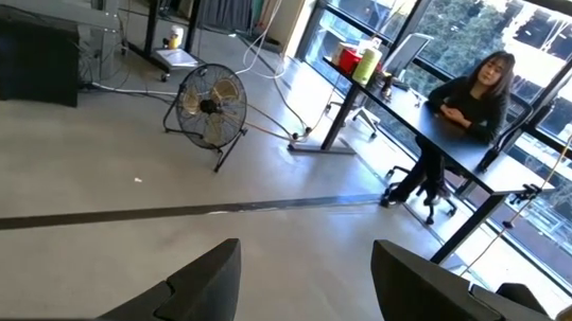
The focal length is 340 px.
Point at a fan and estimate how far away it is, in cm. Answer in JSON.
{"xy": [210, 102], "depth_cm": 223.4}
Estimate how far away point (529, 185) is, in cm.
187.8
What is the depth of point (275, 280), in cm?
175.3
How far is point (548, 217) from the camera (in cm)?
282.9
